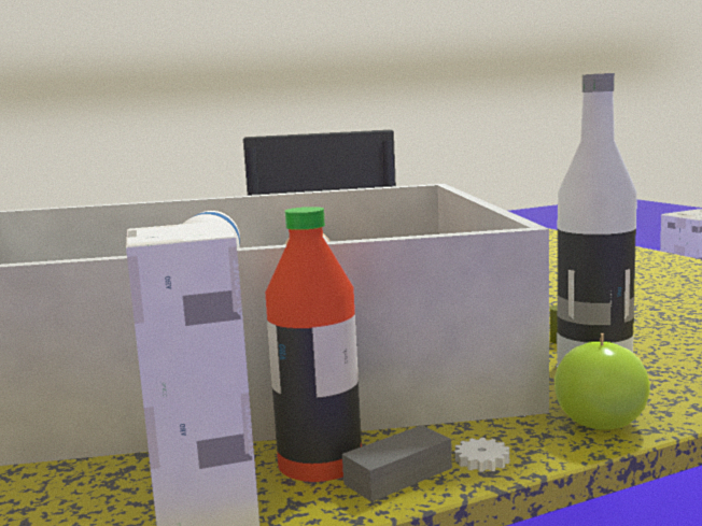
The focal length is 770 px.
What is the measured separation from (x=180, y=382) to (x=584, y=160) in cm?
45.3

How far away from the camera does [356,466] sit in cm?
57.3

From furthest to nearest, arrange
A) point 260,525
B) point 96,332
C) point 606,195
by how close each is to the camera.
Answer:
point 606,195 → point 96,332 → point 260,525

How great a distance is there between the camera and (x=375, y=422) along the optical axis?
686 mm

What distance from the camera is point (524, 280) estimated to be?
0.68 metres

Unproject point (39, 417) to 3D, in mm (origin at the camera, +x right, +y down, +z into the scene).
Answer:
(-261, 130, 652)

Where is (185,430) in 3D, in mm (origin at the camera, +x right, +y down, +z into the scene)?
(-108, 110, 509)

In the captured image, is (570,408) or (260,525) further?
(570,408)

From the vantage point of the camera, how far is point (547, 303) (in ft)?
2.24

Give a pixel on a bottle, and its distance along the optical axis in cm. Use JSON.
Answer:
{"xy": [312, 354], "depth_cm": 57.8}

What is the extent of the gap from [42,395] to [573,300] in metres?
0.50

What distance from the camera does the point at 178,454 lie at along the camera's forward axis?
1.677ft

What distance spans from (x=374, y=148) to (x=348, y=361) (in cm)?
162.1

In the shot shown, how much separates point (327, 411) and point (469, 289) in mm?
172

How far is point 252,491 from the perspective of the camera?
53.0 cm

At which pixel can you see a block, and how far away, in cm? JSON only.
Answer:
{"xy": [396, 463], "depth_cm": 57.3}

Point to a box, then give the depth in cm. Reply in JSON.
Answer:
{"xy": [194, 375], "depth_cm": 50.4}

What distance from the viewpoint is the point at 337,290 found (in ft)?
1.90

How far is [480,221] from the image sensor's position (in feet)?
2.76
